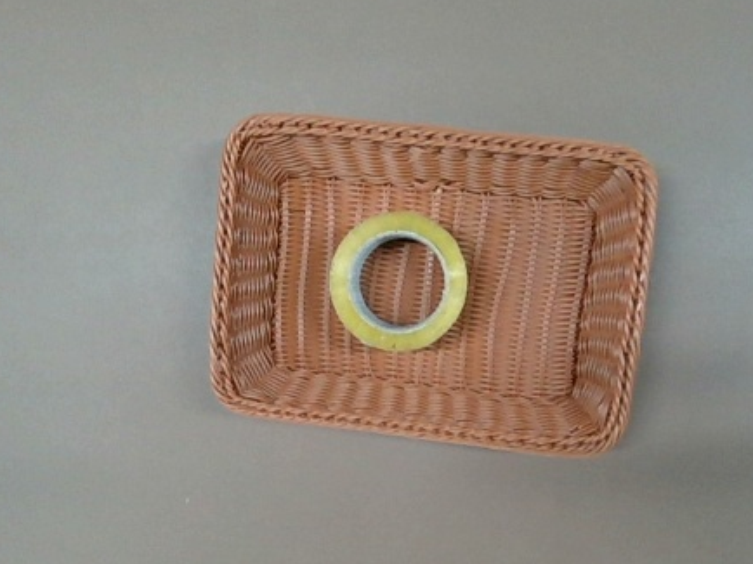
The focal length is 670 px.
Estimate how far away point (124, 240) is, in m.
0.622
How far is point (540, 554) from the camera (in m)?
0.620
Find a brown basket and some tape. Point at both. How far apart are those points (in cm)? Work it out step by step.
Brown basket: at (549, 217), depth ≈ 57.9 cm
Tape: at (380, 229), depth ≈ 54.9 cm
Gap across the image ≈ 14.5 cm
Depth gap = 57.9 − 54.9 = 3.0 cm
Distance = √(gap across the image² + depth gap²) = √(14.5² + 3.0²) = 14.8 cm
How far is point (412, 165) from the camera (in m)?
0.559
